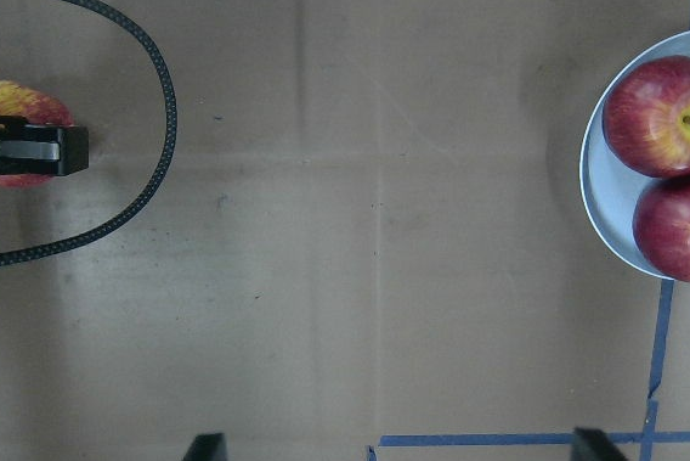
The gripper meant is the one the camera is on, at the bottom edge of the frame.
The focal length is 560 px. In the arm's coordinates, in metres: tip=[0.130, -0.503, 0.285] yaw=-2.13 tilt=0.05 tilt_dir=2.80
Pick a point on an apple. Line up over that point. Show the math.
Apple: pixel (671, 116)
Going straight down, the gripper lands at: (367, 259)
Gap right in the image: about 0.190 m
Gap up in the image: about 0.101 m
Image right, in the arm's axes = (cos(yaw), sin(yaw)) = (cos(-2.13), sin(-2.13)) = (-0.531, -0.848)
Image up, in the arm's axes = (-sin(yaw), cos(yaw)) = (0.848, -0.531)
Move = gap right * image right + gap up * image up = 0.190 * (-0.531, -0.848) + 0.101 * (0.848, -0.531) = (-0.015, -0.215) m
New position = tip + move = (0.130, -0.503) + (-0.015, -0.215) = (0.115, -0.718) m
Length of the move = sqrt((-0.015)^2 + (-0.215)^2) = 0.216 m
Lined up before the move (within 0.02 m)? 0.216 >= 0.02, so no
